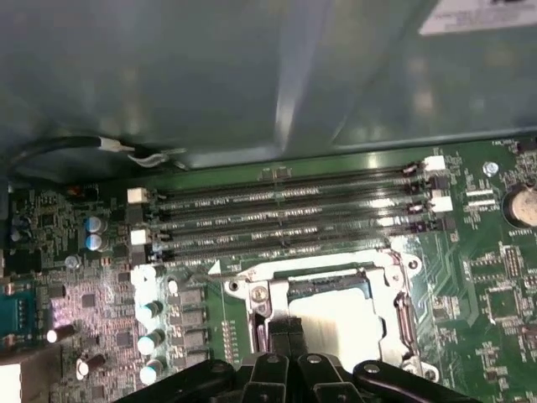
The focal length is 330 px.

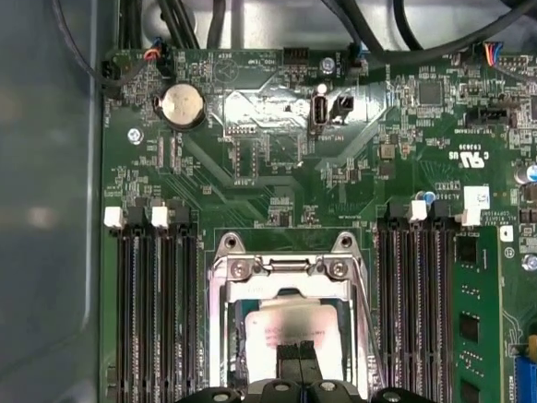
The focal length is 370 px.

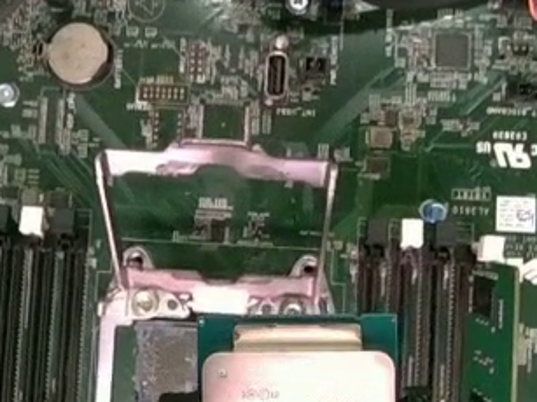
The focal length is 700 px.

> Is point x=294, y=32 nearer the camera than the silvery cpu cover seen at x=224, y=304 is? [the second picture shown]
nope
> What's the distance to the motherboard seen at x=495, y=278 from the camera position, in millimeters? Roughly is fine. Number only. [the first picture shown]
175
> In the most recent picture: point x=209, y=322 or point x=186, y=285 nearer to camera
point x=209, y=322
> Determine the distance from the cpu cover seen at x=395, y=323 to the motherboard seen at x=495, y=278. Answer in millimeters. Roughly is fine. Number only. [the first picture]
62
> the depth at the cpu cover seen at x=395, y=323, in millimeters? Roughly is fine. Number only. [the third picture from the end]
164
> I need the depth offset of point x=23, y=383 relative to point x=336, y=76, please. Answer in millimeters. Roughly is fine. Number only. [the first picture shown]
41
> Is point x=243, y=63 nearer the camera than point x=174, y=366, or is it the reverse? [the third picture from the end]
point x=243, y=63
